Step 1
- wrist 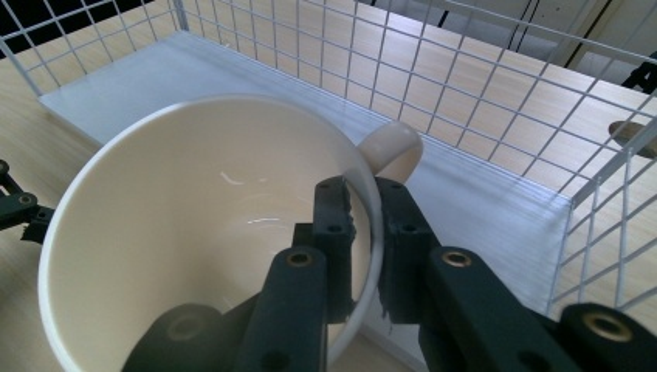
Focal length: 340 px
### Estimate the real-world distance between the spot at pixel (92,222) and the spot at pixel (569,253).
0.260 m

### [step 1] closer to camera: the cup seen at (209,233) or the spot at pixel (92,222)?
the spot at pixel (92,222)

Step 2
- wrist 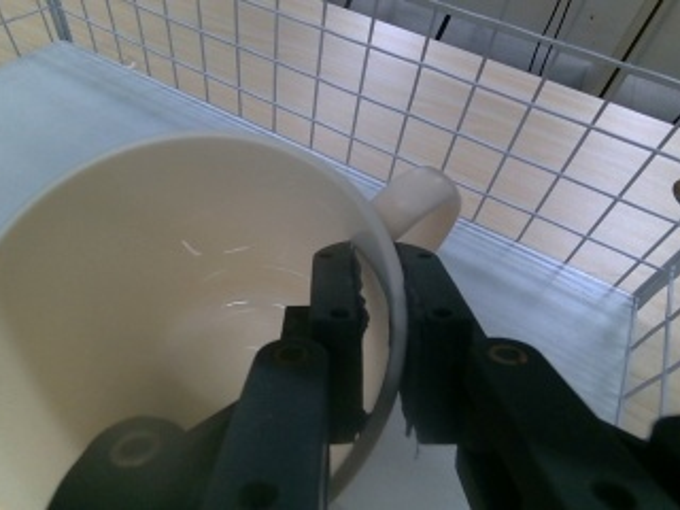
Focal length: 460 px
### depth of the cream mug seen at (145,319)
0.166 m

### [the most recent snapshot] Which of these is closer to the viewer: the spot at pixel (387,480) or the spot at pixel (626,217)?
the spot at pixel (387,480)

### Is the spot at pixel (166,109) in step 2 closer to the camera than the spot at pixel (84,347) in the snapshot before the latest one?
no

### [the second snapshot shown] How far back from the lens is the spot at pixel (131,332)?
0.162 m

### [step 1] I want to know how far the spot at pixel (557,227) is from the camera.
0.215 m

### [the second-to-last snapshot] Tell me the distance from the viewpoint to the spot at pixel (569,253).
0.218 m

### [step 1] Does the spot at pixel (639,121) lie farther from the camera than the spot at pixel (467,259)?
yes

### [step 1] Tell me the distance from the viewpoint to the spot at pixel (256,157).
0.162 m

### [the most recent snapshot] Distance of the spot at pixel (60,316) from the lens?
0.130 m

